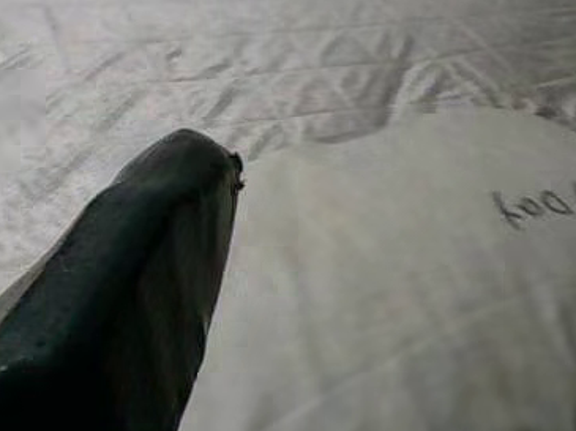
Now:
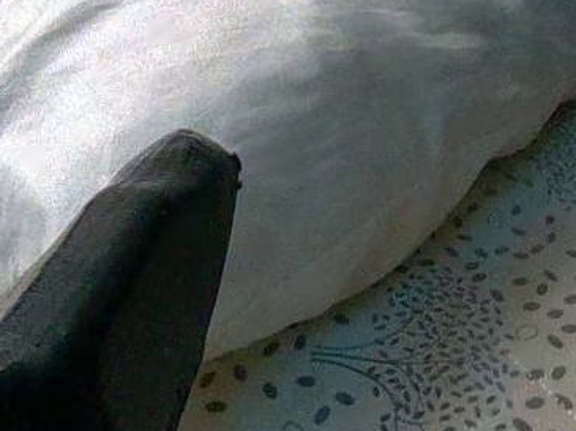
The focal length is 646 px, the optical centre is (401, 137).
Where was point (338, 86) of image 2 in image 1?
out of view
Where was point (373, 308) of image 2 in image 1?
out of view
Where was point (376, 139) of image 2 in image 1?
out of view
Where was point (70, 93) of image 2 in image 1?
out of view
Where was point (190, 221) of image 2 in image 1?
on the gripper
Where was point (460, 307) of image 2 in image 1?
out of view
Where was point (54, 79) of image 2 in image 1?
out of view
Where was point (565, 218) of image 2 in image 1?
out of view
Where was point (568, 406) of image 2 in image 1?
out of view
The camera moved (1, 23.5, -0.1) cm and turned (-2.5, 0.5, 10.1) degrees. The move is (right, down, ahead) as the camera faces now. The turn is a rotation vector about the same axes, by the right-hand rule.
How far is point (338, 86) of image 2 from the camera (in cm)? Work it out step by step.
Match in image 1: out of view, so can't triangulate
Depth ≈ 22.7 cm
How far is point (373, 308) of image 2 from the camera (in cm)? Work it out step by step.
Match in image 1: out of view, so can't triangulate
Depth ≈ 30.5 cm
